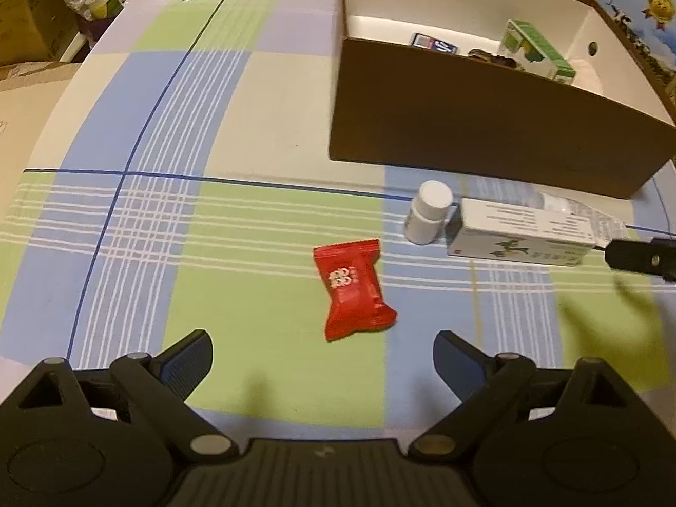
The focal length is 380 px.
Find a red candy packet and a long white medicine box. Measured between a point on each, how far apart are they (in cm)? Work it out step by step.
Red candy packet: pixel (352, 294), depth ≈ 24.0 cm
Long white medicine box: pixel (521, 231), depth ≈ 25.5 cm
Difference in the image plane ≈ 13.3 cm
Depth difference = 25.5 - 24.0 = 1.5 cm
Straight-line distance = sqrt(difference in the image plane^2 + depth difference^2) = sqrt(13.3^2 + 1.5^2) = 13.4 cm
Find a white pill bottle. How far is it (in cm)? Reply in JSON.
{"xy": [428, 218], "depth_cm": 26.0}
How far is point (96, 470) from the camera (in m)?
0.047
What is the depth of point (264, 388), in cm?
22.8
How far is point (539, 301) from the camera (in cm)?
27.1
